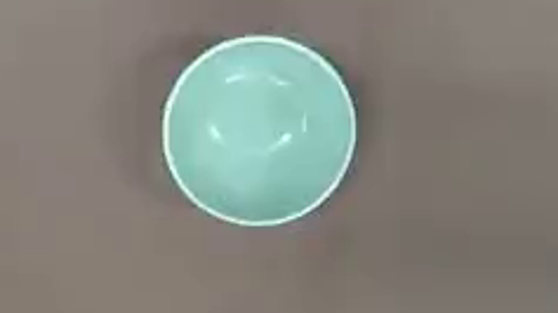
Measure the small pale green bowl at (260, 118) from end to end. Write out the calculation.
Physical size ≈ 12.1 cm
Edges: (163, 130), (354, 130)
Apparent size = 354 - 163 = 191 px
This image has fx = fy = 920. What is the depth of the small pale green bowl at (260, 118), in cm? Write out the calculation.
Depth = focal length × physical size / apparent size = 920 × 12.1 / 191 = 58.3 cm
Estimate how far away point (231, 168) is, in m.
0.611
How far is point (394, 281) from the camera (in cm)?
64.6
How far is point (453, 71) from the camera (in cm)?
61.9
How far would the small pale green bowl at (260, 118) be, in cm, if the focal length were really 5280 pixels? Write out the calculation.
Depth = focal length × physical size / apparent size = 5280 × 12.1 / 191 = 334.5 cm
